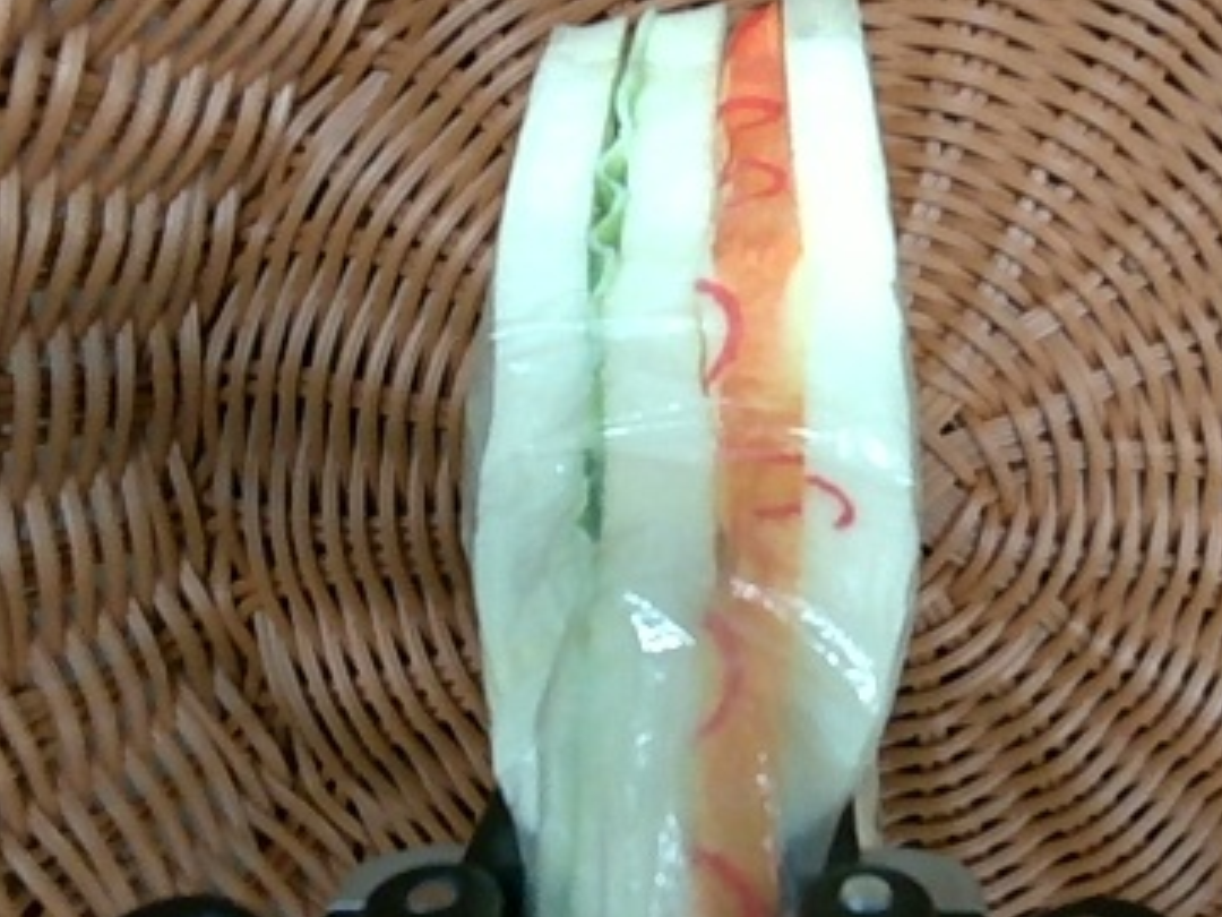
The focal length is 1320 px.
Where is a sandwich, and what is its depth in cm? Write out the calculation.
Location: (694, 422)
Endpoints: (472, 587), (916, 565)
Apparent size = sqrt((916 - 472)^2 + (587 - 565)^2) = 445 px
Real size ≈ 4.6 cm
Distance = focal length * real size / apparent size = 1320 * 4.6 / 445 = 13.6 cm
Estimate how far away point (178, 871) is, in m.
0.210
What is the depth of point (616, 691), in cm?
12.7
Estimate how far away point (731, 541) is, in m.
0.132
